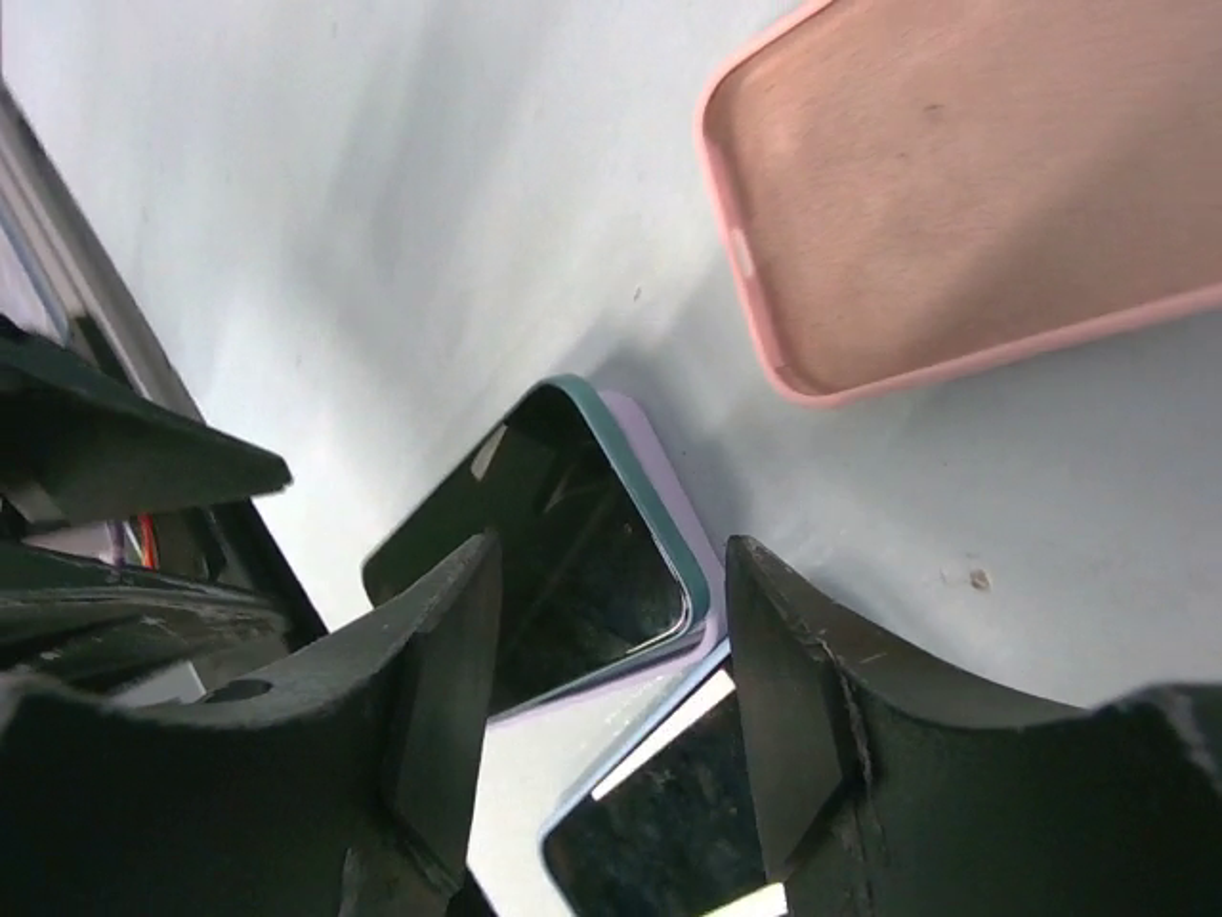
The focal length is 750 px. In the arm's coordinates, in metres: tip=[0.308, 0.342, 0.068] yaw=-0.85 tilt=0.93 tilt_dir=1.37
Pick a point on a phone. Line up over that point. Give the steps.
Phone: pixel (608, 593)
Spot straight below the gripper: (738, 502)
Offset right in the picture ≈ -0.025 m
Offset up in the picture ≈ -0.024 m
Picture right, in the arm's axes = (cos(yaw), sin(yaw)) = (cos(-0.85), sin(-0.85)) = (0.660, -0.751)
Picture up, in the arm's axes = (-sin(yaw), cos(yaw)) = (0.751, 0.660)
Move = offset right × picture right + offset up × picture up = -0.025 × (0.660, -0.751) + (-0.024) × (0.751, 0.660) = (-0.035, 0.003) m
New position = tip + move = (0.308, 0.342) + (-0.035, 0.003) = (0.273, 0.345) m
Length of the move = √((-0.035)² + 0.003²) = 0.035 m
Lined up before moving (within 0.02 m)? 0.035 ≥ 0.02, so no
